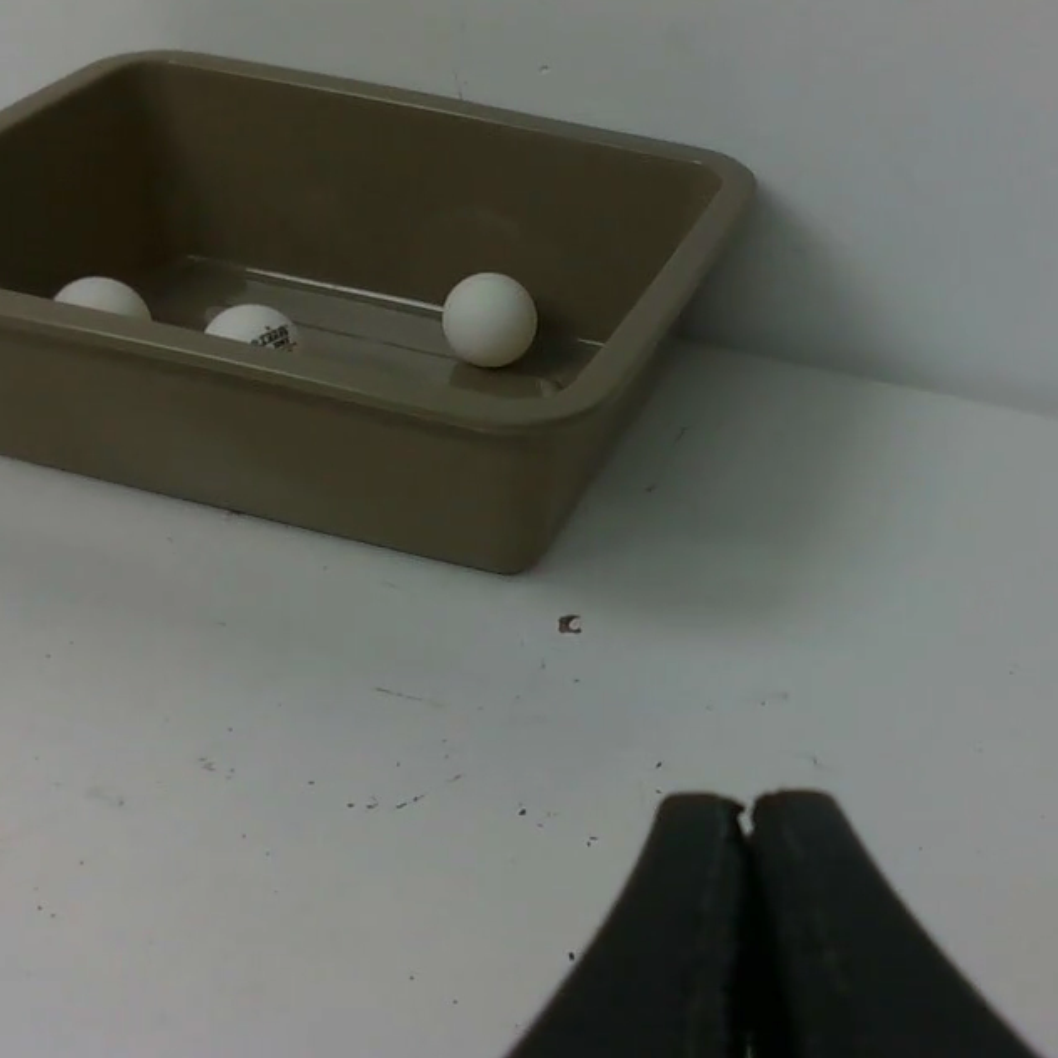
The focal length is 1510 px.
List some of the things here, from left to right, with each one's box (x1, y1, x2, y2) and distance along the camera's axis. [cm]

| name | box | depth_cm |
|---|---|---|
| white ball | [55, 276, 151, 320] | 61.5 |
| white ball | [206, 303, 295, 350] | 60.8 |
| white ball | [442, 273, 537, 368] | 63.8 |

